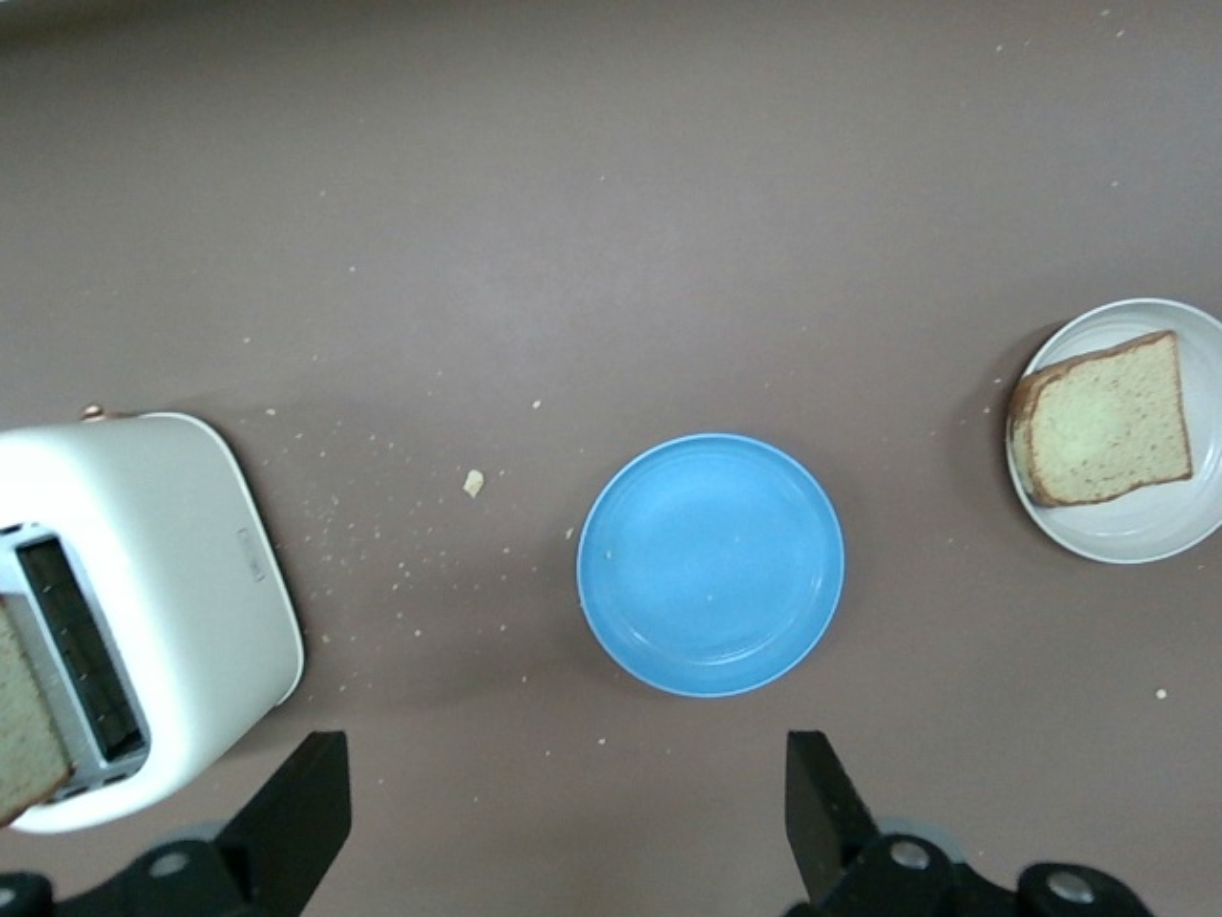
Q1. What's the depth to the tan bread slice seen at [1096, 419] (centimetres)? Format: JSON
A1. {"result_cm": 53.6}

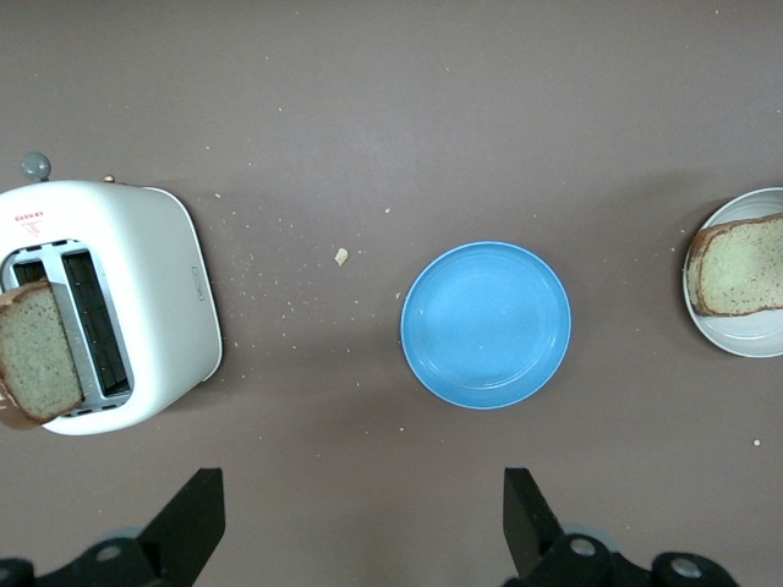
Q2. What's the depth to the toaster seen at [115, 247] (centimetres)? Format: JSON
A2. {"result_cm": 39.4}

